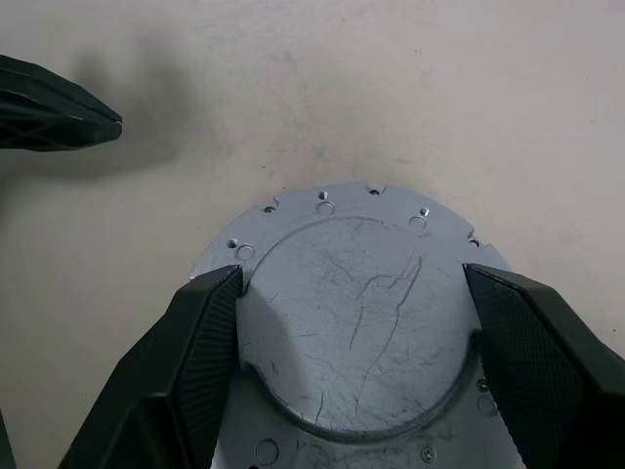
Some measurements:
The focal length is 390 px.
Input: Locate the lid and estimate the distance from the camera (millimetres).
Output: (352,323), 90 millimeters
